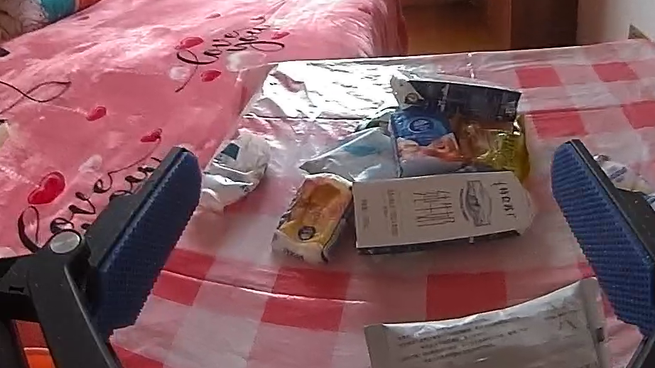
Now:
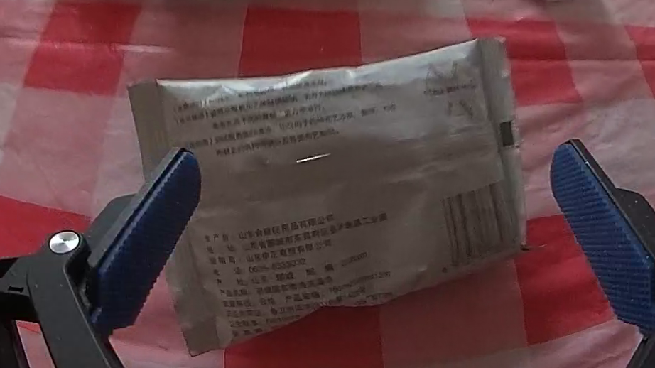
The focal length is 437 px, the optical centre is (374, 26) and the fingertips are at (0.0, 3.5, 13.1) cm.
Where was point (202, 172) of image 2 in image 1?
out of view
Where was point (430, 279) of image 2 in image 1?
out of view
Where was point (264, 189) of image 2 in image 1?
out of view
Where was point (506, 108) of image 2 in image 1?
[599, 319]
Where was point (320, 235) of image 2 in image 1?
out of view
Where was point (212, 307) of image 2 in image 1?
out of view
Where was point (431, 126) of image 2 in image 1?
[549, 337]
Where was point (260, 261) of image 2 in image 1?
out of view
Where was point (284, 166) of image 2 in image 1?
[464, 365]
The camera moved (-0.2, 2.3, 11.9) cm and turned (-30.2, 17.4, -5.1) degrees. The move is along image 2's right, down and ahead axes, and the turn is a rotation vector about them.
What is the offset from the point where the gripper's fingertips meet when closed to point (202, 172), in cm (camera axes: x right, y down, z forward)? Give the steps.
In image 1: out of view, so can't triangulate
Estimated depth ~ 12.5 cm
Right of the camera ~ -5.4 cm
Down from the camera ~ 4.6 cm
Offset = (right, down, depth) - fingertips = (-5.4, 4.6, 12.5) - (0.0, 3.5, 13.1) = (-5.4, 1.1, -0.6) cm
Would the fingertips close on that exact spot? no
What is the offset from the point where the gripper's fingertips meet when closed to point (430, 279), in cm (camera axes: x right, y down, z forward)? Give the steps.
In image 1: out of view, so can't triangulate
Estimated depth ~ 12.3 cm
Right of the camera ~ 1.8 cm
Down from the camera ~ 8.2 cm
Offset = (right, down, depth) - fingertips = (1.8, 8.2, 12.3) - (0.0, 3.5, 13.1) = (1.8, 4.7, -0.8) cm
Would the fingertips close on that exact spot? no
